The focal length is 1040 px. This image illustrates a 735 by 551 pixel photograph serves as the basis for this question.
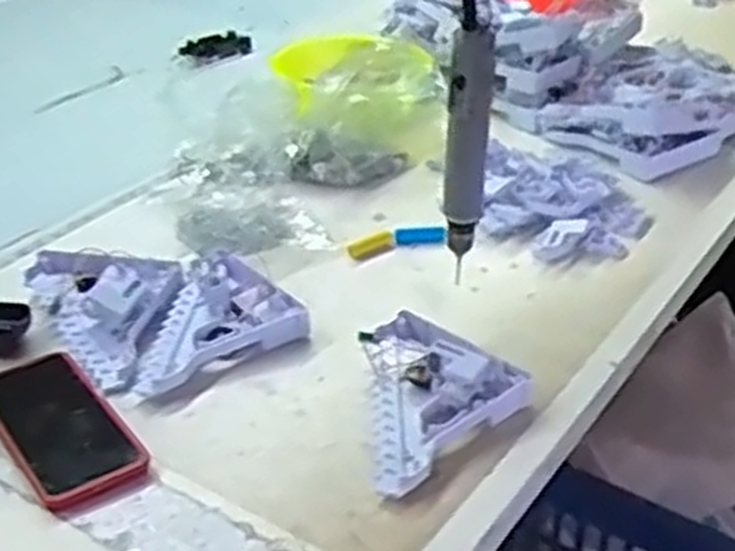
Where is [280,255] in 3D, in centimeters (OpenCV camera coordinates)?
(-8.1, -1.9, 97.5)

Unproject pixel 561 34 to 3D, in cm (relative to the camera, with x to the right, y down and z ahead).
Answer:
(23.9, -29.6, 128.6)

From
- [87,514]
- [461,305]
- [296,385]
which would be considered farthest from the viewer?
[461,305]

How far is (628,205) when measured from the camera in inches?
41.98

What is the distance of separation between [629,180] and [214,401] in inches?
21.36

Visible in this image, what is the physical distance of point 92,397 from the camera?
30.37 inches

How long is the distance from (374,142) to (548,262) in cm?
24.8

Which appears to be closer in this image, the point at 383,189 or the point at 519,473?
the point at 519,473

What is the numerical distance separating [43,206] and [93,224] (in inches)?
5.53

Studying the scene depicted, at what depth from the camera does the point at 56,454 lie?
703mm

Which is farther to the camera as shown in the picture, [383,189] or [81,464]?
[383,189]

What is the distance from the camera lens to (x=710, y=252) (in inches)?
39.97

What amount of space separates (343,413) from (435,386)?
0.234 feet

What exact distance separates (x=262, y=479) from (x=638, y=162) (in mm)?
618

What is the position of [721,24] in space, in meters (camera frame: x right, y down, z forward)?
(0.554, -0.394, 1.641)

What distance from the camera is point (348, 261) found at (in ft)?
3.208

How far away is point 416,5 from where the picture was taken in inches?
54.90

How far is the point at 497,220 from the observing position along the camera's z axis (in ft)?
3.362

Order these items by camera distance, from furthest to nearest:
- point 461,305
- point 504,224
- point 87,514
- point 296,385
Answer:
point 504,224 → point 461,305 → point 296,385 → point 87,514

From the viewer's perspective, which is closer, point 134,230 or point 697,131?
point 134,230

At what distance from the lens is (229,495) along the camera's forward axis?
0.709 meters

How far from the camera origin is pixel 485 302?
944 mm

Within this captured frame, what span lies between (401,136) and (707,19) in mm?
764
